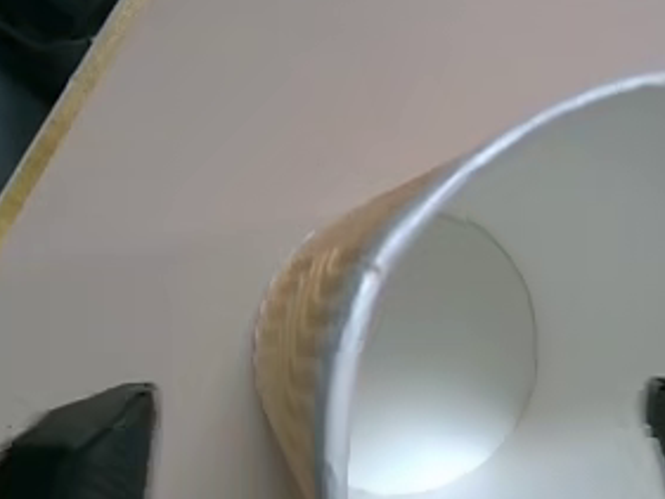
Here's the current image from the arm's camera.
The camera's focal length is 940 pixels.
> what depth is the point at (143, 50) at
Reply in plain English.
Looking through the camera, the point at (143, 50) is about 16.4 centimeters away.
> From where this photo was taken, how far away is the point at (275, 192)? Reply in plain English.
From the lens, the point at (275, 192) is about 17.1 centimeters away.
> Estimate the distance from the camera to the point at (493, 452). Reply in plain English.
From the viewpoint of this photo, the point at (493, 452) is 17.8 centimeters away.
> Of the point at (382, 251) and the point at (476, 478), which is a longer way from the camera? Reply in plain English.
As for the point at (382, 251) and the point at (476, 478), the farther away is the point at (476, 478).
